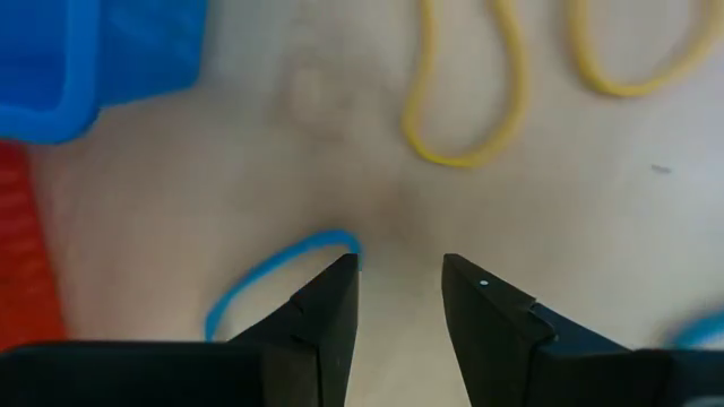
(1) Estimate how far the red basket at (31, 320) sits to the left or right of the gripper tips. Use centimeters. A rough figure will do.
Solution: 12 centimeters left or so.
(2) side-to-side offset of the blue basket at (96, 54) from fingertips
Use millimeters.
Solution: It's 50 millimeters left.
